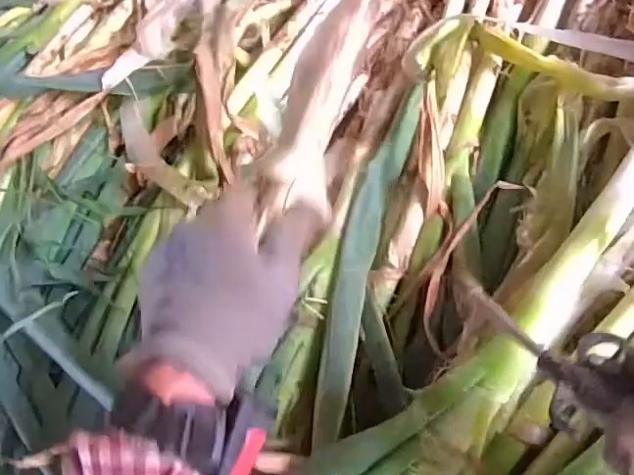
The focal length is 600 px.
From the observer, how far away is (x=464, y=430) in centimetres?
34.3

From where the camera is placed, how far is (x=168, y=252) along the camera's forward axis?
0.331 meters

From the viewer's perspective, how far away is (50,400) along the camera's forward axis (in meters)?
0.463

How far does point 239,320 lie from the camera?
0.305 metres

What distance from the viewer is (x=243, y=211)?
34.2cm

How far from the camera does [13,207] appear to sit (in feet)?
1.739

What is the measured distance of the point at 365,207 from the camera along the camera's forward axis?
1.662ft

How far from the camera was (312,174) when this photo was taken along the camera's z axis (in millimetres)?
353

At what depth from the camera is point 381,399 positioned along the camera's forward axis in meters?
0.430
